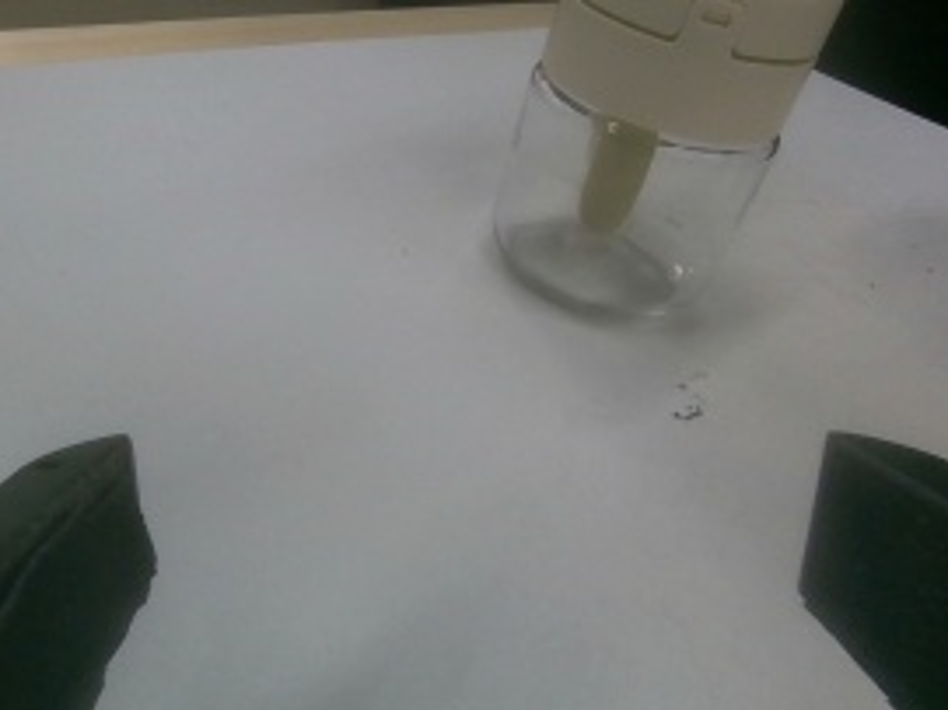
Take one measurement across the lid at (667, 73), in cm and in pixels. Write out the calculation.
True span ≈ 7.5 cm
Opposite edges: (547, 73), (809, 73)
Span in the image = 809 - 547 = 262 px
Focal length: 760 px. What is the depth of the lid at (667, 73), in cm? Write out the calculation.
Distance from the camera = focal length * true span / span in the image = 760 * 7.5 / 262 = 21.8 cm
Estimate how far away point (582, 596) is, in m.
0.19
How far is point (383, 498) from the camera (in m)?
0.20
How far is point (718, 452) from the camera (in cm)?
23.3
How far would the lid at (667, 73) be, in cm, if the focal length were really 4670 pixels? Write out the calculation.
Distance from the camera = focal length * true span / span in the image = 4670 * 7.5 / 262 = 133.7 cm
